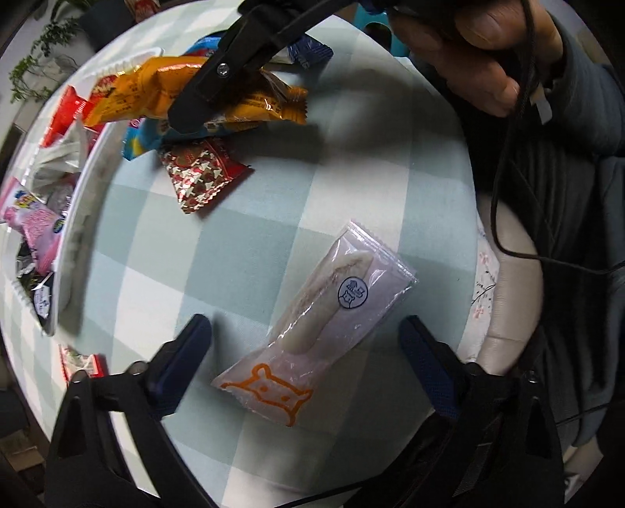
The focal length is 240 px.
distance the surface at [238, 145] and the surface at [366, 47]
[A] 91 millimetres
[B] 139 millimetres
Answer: [B]
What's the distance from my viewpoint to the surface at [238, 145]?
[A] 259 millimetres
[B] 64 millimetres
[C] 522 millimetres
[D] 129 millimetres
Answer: [D]
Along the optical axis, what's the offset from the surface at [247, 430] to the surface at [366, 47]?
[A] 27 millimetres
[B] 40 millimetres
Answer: [B]
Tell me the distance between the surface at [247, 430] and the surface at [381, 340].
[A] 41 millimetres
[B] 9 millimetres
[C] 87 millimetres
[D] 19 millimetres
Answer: [C]
